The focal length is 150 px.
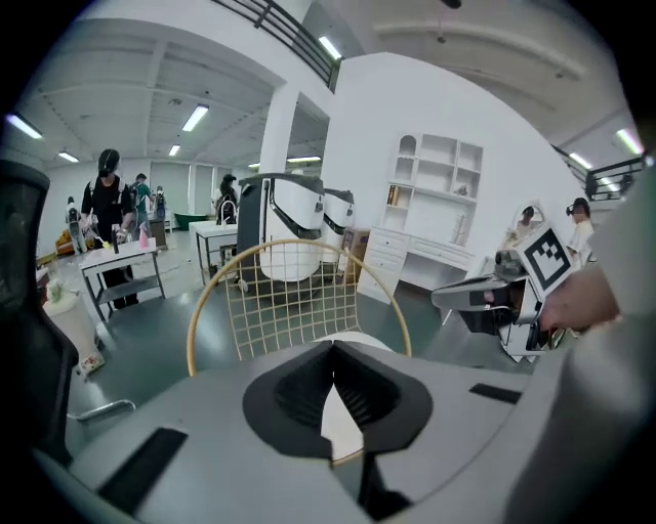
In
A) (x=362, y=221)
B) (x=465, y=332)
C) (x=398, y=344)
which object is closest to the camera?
(x=398, y=344)

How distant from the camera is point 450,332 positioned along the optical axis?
1191mm

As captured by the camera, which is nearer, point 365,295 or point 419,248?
point 419,248

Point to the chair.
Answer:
(298,298)

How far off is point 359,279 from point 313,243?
1305 millimetres

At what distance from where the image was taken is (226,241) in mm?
1621

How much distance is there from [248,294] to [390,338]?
128.8cm

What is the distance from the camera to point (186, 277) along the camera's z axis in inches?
71.23

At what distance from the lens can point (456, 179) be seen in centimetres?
131.0

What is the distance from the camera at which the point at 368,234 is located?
5.482ft

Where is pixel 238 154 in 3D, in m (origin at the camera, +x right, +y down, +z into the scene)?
(-3.070, -3.691, 4.116)

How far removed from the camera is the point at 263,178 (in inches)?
40.43

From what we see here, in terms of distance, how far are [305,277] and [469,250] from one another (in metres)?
1.762

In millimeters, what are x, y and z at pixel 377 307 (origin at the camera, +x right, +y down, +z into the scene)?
(477, 441, 1475)

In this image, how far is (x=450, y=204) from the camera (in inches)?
56.46

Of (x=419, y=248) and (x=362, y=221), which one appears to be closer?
(x=419, y=248)

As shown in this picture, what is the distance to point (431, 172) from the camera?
1.457m

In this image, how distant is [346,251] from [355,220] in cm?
72.5
